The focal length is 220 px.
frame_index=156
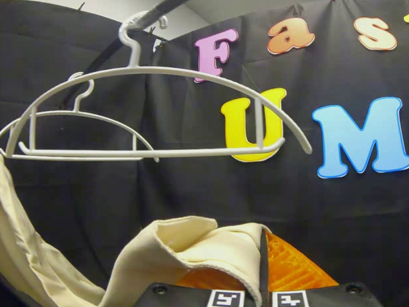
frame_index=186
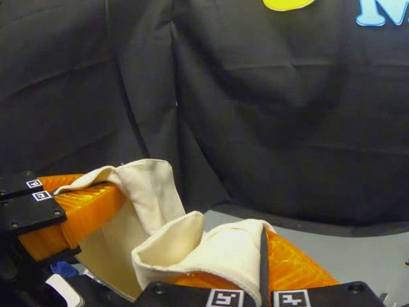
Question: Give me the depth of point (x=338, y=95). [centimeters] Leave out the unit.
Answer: 57.8

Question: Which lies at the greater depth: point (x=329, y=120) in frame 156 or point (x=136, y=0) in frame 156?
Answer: point (x=136, y=0) in frame 156

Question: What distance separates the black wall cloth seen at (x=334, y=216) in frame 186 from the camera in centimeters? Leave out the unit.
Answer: 80.7

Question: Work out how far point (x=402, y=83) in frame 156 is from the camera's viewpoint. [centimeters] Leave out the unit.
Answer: 47.2

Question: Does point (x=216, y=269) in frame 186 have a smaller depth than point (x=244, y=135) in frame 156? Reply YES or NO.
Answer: YES.

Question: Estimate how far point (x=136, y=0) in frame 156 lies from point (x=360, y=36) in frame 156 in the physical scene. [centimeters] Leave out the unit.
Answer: 199.2

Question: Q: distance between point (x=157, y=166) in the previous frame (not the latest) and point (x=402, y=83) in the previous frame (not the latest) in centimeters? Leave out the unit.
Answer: 115.9

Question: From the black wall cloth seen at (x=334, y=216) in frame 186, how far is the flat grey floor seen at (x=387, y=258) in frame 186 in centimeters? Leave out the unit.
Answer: 37.1

